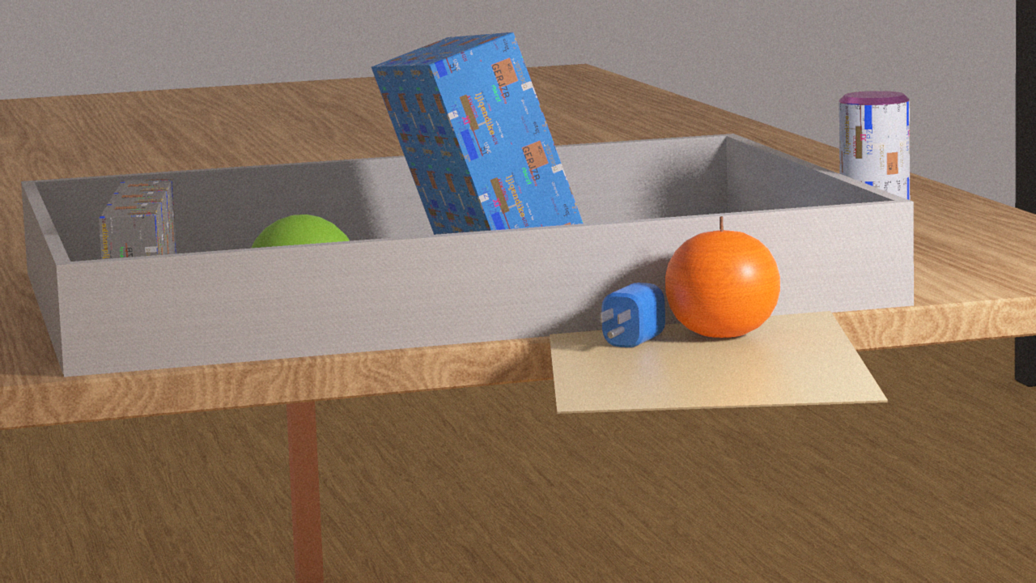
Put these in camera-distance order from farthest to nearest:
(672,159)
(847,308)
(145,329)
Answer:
(672,159) > (847,308) > (145,329)

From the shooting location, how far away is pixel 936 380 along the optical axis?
5092 millimetres

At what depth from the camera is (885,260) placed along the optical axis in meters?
1.855

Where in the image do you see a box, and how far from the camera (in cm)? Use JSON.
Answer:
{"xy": [476, 136], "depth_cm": 182.8}

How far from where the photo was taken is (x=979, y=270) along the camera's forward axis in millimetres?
1987

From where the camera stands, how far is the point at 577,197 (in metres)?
2.200

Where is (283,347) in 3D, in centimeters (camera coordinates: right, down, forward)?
(-15.8, 3.8, 176.2)

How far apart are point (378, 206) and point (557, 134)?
70.0 centimetres

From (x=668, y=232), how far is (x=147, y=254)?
0.362 m

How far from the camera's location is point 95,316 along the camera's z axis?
1727mm

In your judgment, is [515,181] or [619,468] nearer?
[515,181]

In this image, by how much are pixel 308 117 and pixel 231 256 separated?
52.23 inches

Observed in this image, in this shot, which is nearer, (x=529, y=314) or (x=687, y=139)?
(x=529, y=314)

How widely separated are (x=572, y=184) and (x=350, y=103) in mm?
1018

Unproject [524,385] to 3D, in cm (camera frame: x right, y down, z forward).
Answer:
(1.4, 18.5, 516.8)

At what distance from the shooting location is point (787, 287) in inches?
72.48

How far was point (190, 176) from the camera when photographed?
2.119m

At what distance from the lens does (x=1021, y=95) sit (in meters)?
4.929
